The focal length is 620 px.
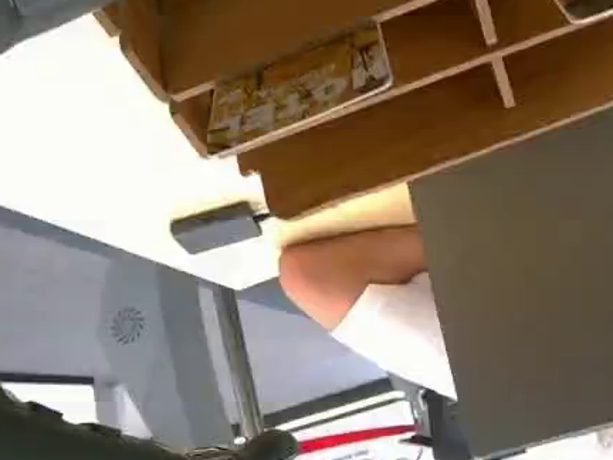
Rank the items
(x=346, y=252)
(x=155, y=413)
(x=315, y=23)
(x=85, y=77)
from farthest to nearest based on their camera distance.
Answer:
(x=155, y=413), (x=346, y=252), (x=85, y=77), (x=315, y=23)

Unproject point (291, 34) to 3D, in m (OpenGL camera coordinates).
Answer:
(-0.004, 0.059, -0.191)

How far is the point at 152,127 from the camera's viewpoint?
41.7 centimetres

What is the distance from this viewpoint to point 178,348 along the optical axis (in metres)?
1.571

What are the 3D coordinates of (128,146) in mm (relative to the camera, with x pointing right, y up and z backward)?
(-119, 55, -434)

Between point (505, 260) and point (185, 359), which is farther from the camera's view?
point (185, 359)

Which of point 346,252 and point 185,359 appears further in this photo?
point 185,359

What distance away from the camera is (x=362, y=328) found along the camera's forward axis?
63.2 cm

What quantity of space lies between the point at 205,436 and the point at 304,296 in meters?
1.030

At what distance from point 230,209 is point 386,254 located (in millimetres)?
184

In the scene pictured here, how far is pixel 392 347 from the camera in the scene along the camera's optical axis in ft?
2.059

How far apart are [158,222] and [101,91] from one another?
0.185 meters

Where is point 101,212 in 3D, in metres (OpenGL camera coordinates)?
(-0.161, 0.013, -0.507)

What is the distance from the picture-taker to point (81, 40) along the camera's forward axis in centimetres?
33.6

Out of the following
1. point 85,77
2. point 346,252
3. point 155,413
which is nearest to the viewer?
point 85,77

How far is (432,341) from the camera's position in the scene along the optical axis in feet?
2.017

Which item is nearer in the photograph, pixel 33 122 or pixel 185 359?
pixel 33 122

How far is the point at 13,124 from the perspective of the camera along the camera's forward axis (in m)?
0.383

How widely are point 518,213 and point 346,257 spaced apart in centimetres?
27.7

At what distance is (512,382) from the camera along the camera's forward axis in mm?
321

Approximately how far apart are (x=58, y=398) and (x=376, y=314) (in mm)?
3563

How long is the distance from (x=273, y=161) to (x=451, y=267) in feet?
0.579

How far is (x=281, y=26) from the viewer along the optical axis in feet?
0.637
